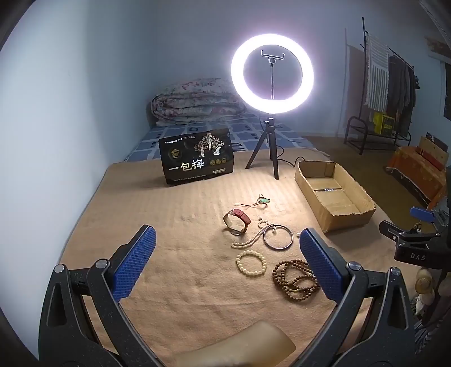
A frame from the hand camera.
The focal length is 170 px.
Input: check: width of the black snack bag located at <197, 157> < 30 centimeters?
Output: Yep
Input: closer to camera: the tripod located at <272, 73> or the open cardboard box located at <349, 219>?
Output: The open cardboard box, by the look of it.
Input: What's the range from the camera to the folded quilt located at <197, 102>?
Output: Maybe 117.5 centimeters.
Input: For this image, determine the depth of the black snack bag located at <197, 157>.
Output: Its depth is about 55.1 centimeters.
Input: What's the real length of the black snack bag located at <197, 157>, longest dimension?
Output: 23.7 centimeters, roughly.
